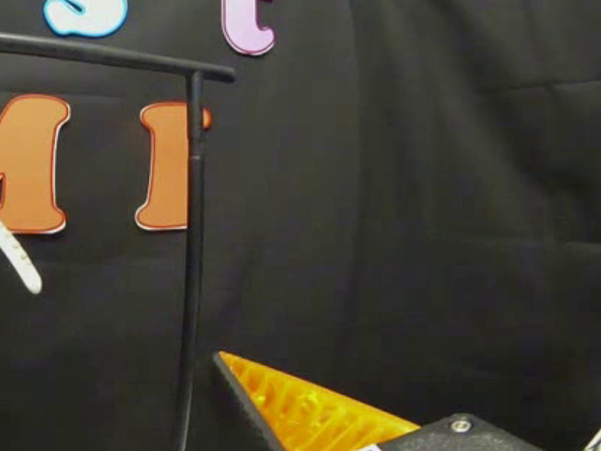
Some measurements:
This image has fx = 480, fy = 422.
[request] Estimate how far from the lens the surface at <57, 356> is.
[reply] 37.4 in
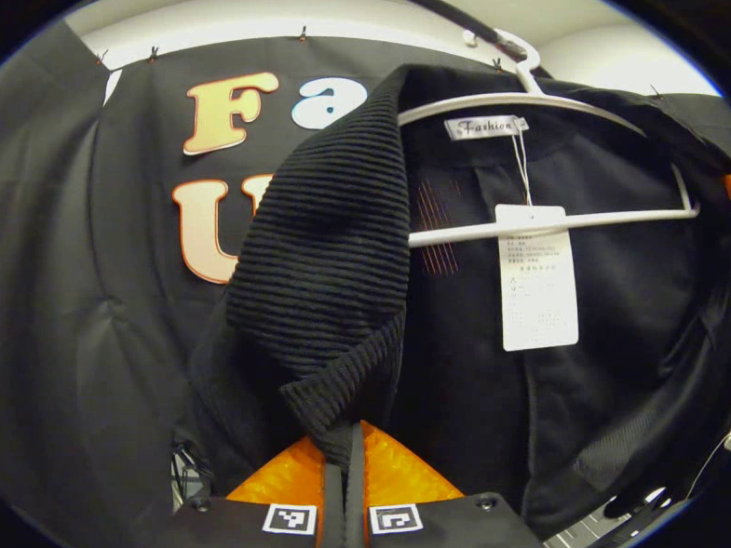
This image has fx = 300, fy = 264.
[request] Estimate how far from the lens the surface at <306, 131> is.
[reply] 31.2 in
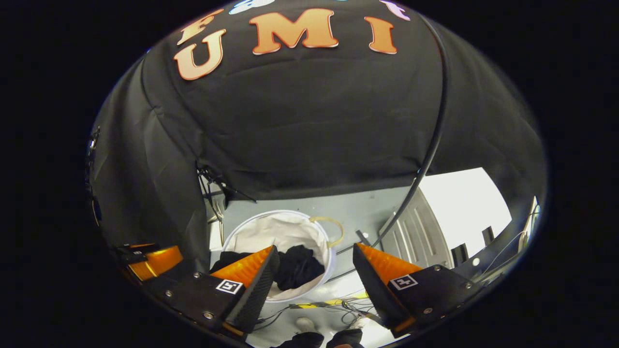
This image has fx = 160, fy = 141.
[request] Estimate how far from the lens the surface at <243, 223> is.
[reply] 23.7 in
